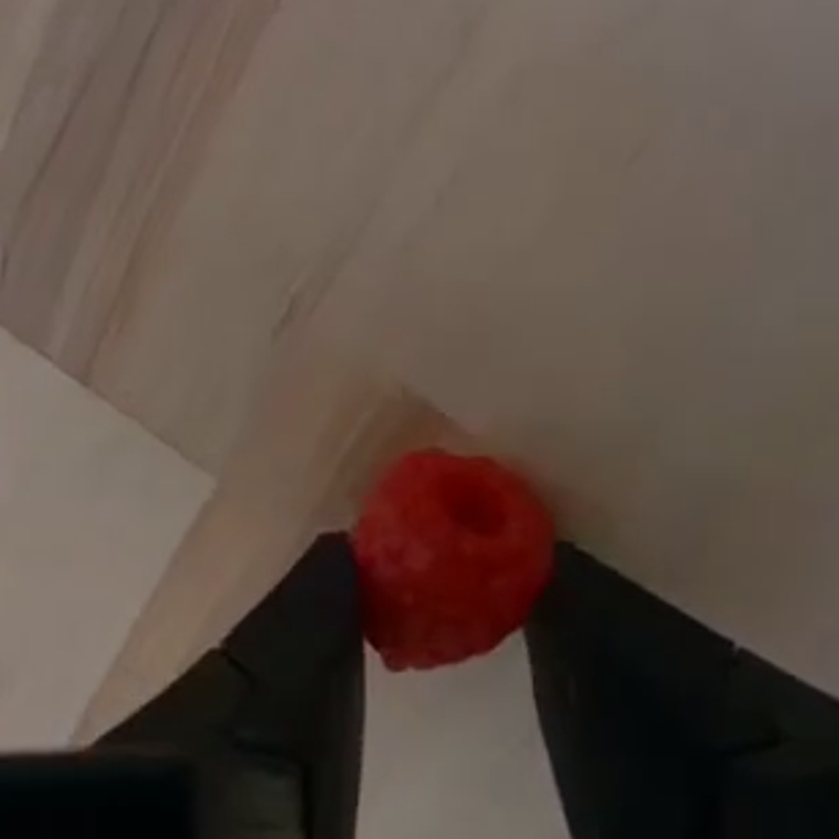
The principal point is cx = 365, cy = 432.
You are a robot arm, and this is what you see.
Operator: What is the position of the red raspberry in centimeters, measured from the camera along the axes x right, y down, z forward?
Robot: (0.8, 1.2, 8.8)
